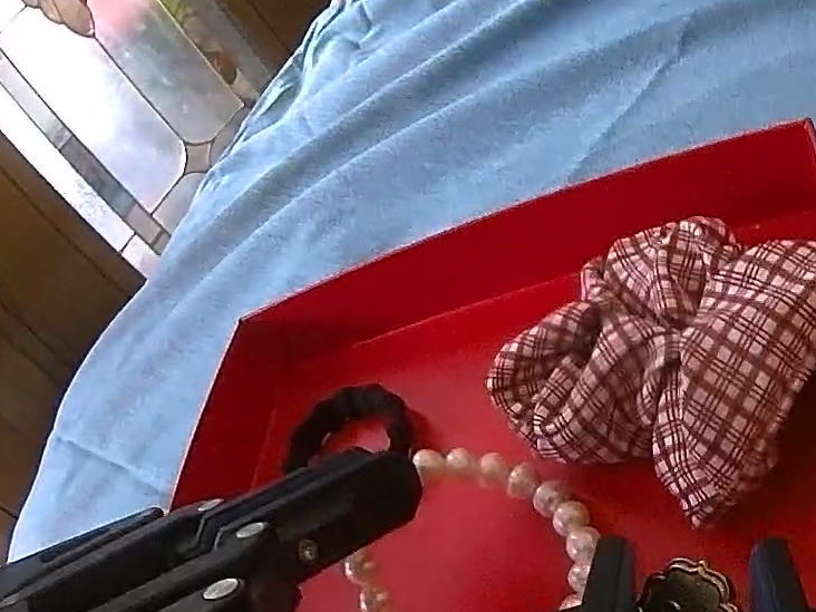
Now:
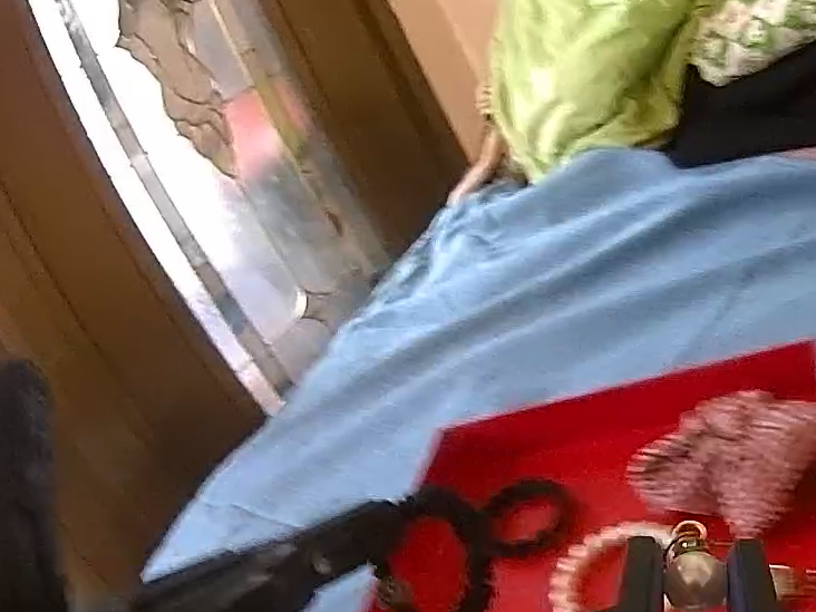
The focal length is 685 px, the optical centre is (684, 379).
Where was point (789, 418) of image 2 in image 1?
[772, 278]
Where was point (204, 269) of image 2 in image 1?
[71, 147]
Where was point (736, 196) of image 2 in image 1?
out of view
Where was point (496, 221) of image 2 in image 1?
[370, 17]
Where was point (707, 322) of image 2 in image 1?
[631, 107]
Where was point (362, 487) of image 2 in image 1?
[184, 404]
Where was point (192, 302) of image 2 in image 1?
[63, 189]
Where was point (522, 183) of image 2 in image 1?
out of view
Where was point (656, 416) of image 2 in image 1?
[543, 265]
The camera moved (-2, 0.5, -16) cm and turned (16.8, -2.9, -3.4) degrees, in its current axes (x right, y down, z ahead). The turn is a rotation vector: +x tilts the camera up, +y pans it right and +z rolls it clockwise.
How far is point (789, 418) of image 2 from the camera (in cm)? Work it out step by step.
Same point in image 1: (772, 278)
Lens distortion: small
With the camera's turn undone = (772, 278) rotated by (-16.8, 2.9, 3.4) degrees = (808, 487)
Shift in y = 487 − 418 = 69 px
Pixels from centre = 487 − 379 = 108 px
Depth = (focal length × move down − pixels from centre × move ahead) / shift = (685 × 0.5 − 108 × (-16)) / 69 = (342.5 − (-1728)) / 69 = 2070.5 / 69 = 30.0 cm
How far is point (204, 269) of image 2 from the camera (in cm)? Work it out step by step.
Same point in image 1: (71, 147)
Lens distortion: too large to triangulate
Estimated depth ≈ 85.2 cm
